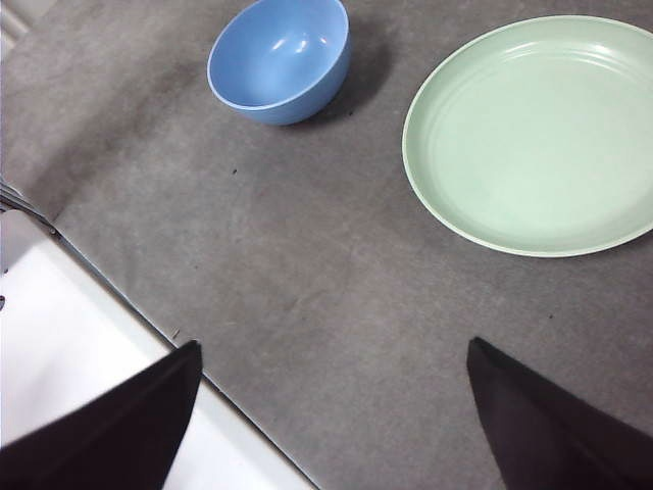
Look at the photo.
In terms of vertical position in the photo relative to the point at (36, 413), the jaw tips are further up.
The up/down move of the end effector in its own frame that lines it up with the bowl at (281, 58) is 3.1 in up.
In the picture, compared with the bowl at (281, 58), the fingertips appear lower.
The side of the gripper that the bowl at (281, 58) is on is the left.
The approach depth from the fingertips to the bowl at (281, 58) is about 15.7 in.
